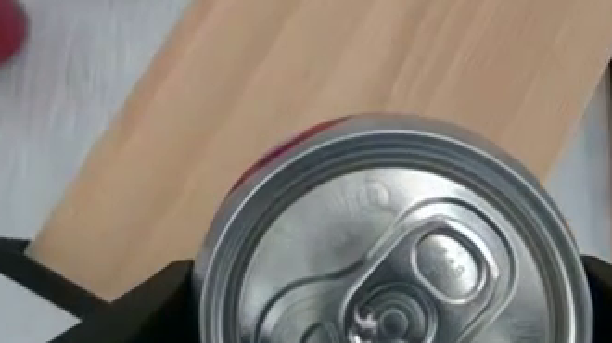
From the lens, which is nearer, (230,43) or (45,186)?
(230,43)

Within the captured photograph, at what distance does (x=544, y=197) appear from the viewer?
0.08 meters

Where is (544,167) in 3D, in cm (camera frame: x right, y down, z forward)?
(11.7, -0.2, 28.9)

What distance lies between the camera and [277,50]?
11.45 inches

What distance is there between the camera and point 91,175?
27.9 cm

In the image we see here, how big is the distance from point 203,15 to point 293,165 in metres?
0.22

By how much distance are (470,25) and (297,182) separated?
239 mm

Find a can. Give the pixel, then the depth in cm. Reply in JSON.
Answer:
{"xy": [388, 317], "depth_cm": 8.2}

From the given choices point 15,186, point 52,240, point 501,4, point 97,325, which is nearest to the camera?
point 97,325

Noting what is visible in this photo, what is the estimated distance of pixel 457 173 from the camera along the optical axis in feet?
0.28

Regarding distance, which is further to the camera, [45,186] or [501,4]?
[45,186]

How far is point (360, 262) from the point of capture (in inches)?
3.30

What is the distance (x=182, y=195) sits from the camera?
278 millimetres

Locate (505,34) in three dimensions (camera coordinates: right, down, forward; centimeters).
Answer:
(10.1, -6.9, 29.9)

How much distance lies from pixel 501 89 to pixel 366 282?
0.774 ft

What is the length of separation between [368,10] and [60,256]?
185 millimetres

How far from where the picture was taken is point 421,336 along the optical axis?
0.267ft

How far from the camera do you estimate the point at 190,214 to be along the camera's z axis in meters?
0.28
